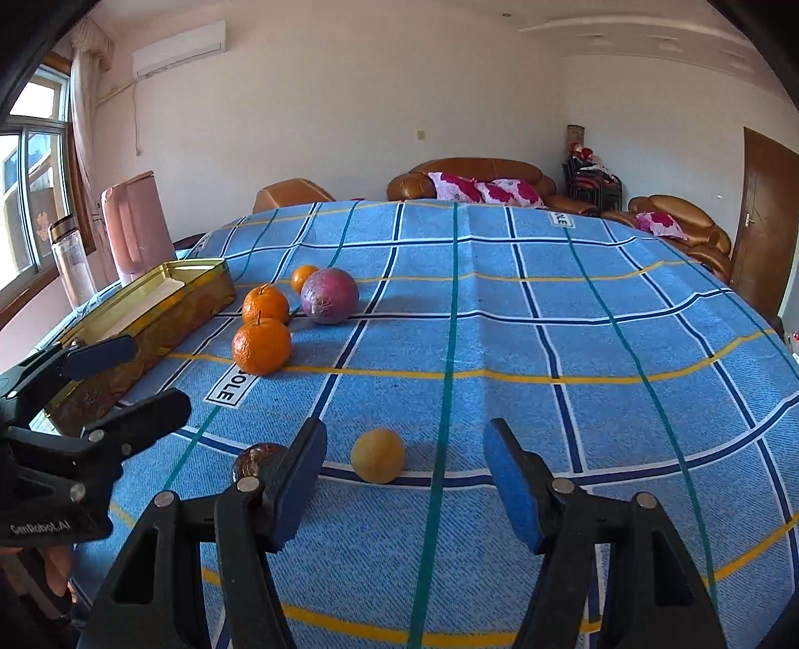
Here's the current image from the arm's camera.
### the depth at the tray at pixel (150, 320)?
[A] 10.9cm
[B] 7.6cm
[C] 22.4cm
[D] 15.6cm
C

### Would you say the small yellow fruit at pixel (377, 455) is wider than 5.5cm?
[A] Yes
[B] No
B

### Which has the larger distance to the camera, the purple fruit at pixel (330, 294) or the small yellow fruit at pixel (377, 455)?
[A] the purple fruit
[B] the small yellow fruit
A

